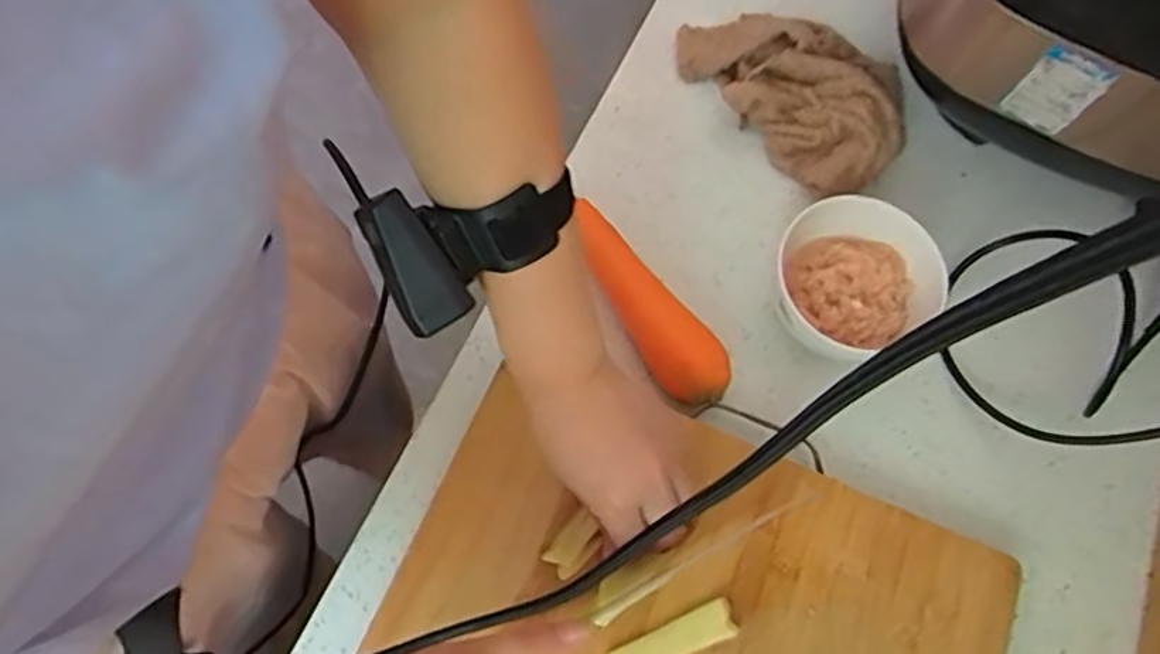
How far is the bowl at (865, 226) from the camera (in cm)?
54.7
